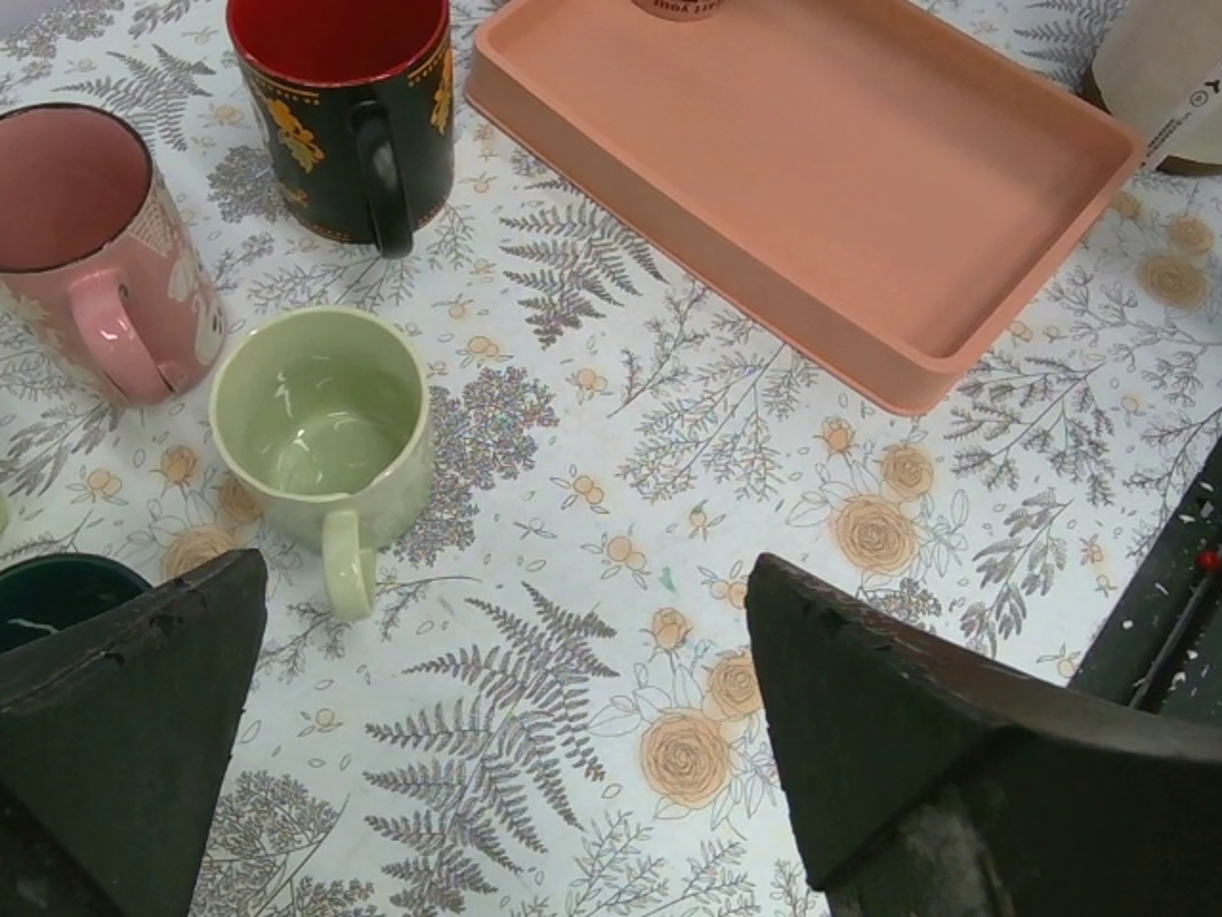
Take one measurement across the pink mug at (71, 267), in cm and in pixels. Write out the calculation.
True size: about 7.9 cm
Edges: (22, 317), (161, 178)
Size in the image = sqrt((161 - 22)^2 + (317 - 178)^2) = 197 px
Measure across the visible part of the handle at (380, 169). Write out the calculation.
True size: about 7.0 cm
Edges: (365, 100), (399, 257)
Size in the image = sqrt((399 - 365)^2 + (257 - 100)^2) = 161 px
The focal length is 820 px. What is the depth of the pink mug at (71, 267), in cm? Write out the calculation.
Distance from the camera = focal length * true size / size in the image = 820 * 7.9 / 197 = 32.9 cm
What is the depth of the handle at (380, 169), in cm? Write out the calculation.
Distance from the camera = focal length * true size / size in the image = 820 * 7.0 / 161 = 35.7 cm
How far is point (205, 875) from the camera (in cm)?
33.4
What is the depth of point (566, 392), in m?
0.430
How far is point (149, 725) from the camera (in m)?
0.102
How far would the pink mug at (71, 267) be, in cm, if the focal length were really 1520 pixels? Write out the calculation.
Distance from the camera = focal length * true size / size in the image = 1520 * 7.9 / 197 = 61.0 cm
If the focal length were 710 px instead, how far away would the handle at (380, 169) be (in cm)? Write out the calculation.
Distance from the camera = focal length * true size / size in the image = 710 * 7.0 / 161 = 30.9 cm
